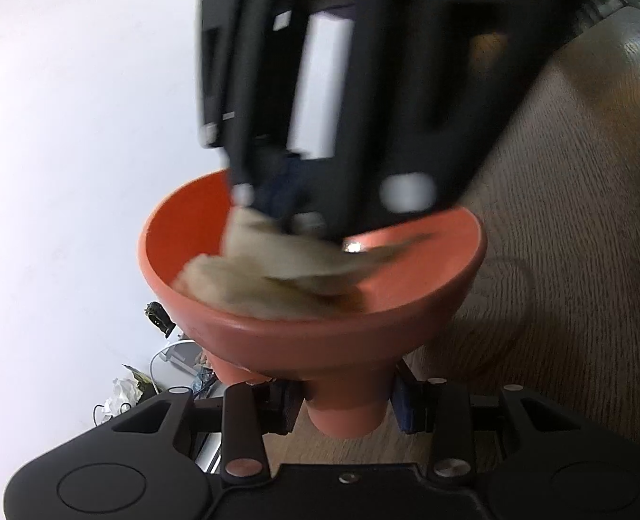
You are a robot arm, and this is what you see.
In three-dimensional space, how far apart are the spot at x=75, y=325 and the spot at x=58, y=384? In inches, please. 5.2
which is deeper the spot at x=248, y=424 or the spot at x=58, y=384 spot at x=58, y=384
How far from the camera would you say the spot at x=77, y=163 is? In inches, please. 26.6
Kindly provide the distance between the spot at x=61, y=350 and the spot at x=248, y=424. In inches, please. 29.2
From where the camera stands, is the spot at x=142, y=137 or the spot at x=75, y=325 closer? spot at x=75, y=325
